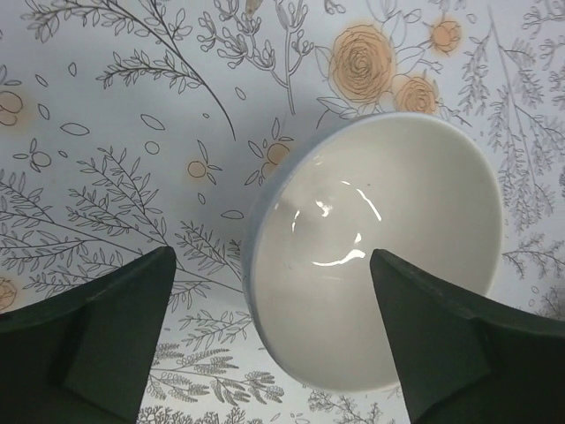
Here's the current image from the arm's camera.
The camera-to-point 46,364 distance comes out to 7 centimetres.
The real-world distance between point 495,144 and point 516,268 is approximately 10 centimetres.
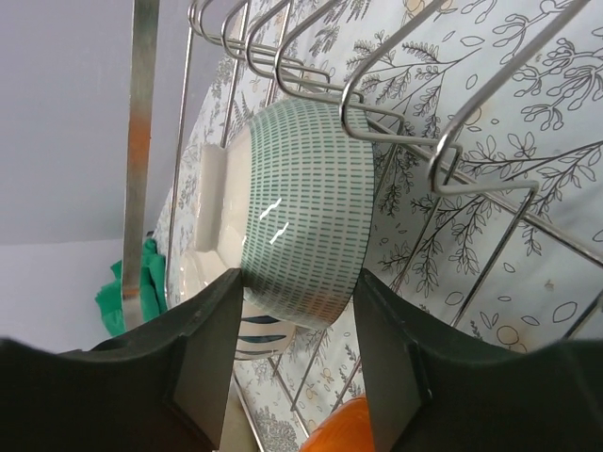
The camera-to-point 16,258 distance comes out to 74 centimetres.
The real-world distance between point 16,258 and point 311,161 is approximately 85 centimetres.
